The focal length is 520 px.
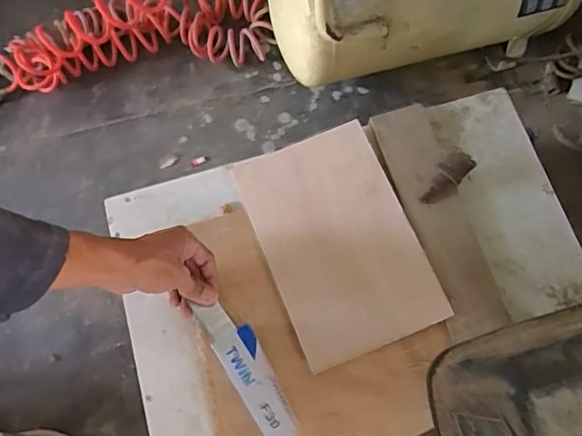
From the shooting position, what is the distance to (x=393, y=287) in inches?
24.38

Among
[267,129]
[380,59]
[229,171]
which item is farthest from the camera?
[267,129]

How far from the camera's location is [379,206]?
2.116ft

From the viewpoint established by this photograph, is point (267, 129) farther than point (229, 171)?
Yes

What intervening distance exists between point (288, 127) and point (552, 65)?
47.3cm

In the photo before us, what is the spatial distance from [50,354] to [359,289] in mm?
535

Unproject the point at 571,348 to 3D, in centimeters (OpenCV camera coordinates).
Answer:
(13.8, 6.4, 25.7)

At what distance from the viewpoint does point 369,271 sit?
631mm

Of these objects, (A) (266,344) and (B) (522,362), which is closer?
(B) (522,362)

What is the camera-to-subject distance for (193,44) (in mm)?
960

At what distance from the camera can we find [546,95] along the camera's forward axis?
3.028 feet

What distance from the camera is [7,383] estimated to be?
83.7 centimetres

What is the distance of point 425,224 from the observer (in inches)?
25.01

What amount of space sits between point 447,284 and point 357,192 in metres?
0.15

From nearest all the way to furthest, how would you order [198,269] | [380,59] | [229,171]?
[198,269] < [229,171] < [380,59]

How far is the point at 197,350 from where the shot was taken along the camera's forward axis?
620mm

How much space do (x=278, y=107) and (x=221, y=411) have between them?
0.55 meters

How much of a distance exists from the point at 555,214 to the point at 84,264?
1.790ft

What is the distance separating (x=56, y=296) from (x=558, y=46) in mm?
950

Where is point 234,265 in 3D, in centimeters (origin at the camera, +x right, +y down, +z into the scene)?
(-6.9, 5.8, 63.9)

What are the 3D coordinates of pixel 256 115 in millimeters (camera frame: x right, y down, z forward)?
(-62, -186, 945)

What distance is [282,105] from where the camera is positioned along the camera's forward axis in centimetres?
94.6

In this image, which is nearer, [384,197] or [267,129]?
[384,197]
